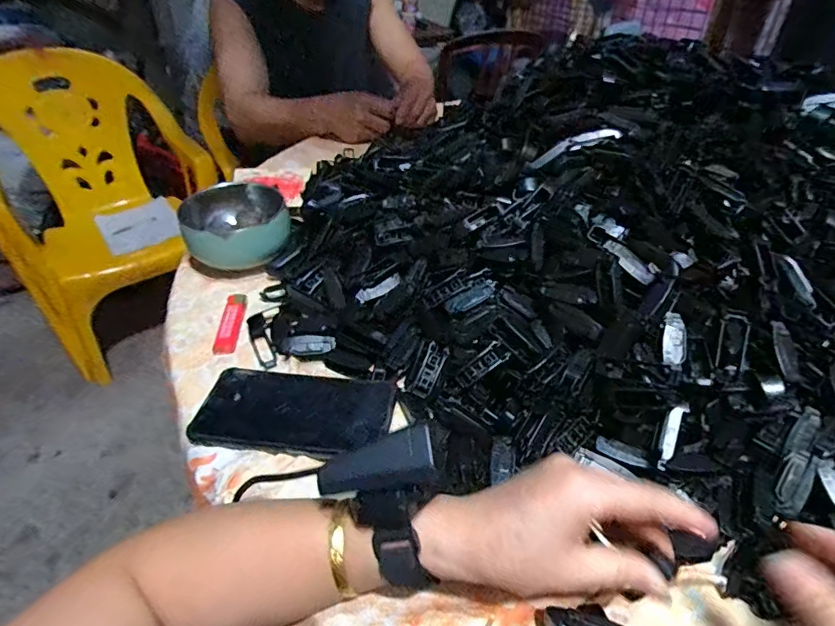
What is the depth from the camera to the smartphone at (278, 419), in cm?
39.9
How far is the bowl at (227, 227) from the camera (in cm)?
55.4
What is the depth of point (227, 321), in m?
0.478
